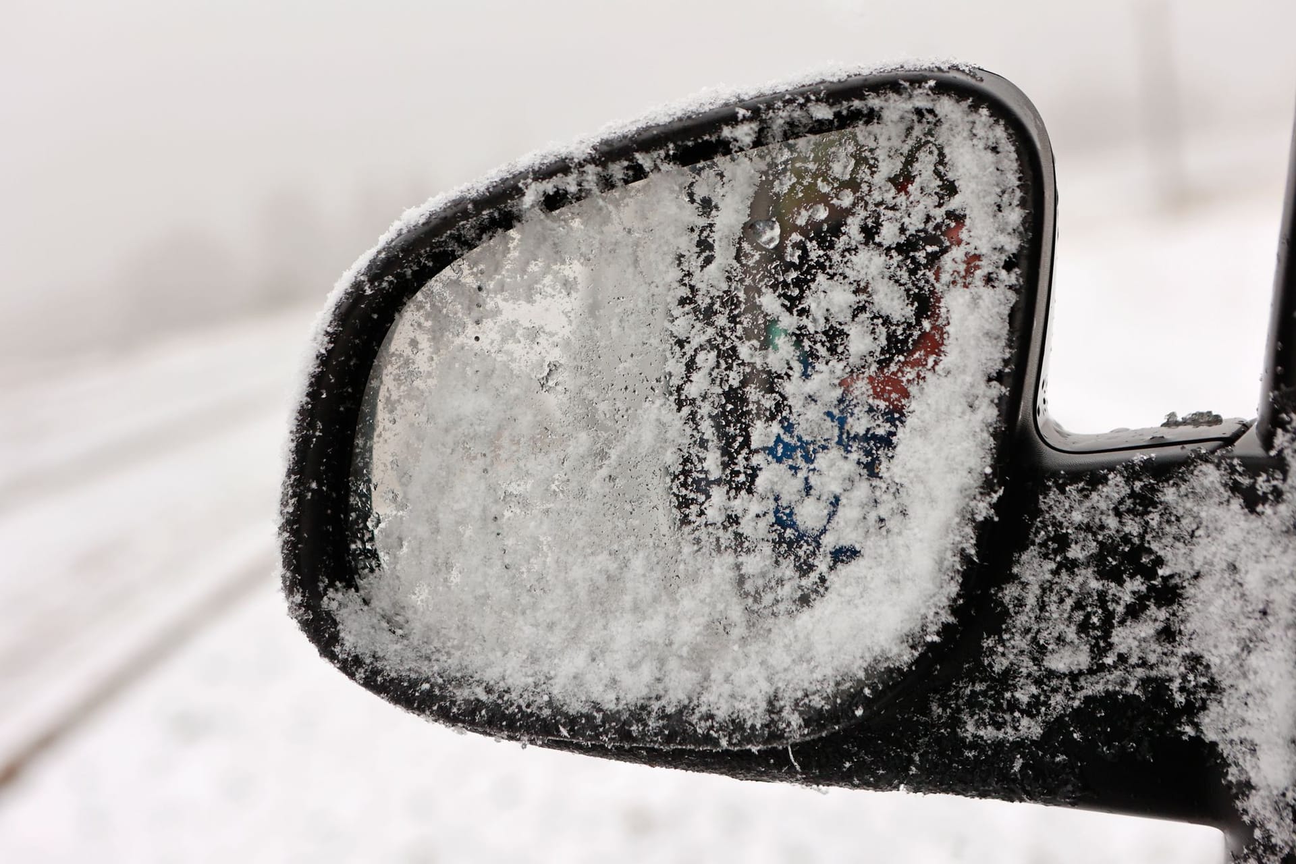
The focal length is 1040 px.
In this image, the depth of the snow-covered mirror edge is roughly 0.220 m.
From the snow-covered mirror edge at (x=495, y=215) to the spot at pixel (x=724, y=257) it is 0.049 m.
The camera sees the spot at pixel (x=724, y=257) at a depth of 0.215 m.
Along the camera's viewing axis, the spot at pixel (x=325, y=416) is 0.246 m out.
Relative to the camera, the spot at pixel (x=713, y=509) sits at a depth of 0.227 m.
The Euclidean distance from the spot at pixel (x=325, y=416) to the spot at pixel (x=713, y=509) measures 0.095 m.
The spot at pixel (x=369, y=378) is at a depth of 0.249 m.
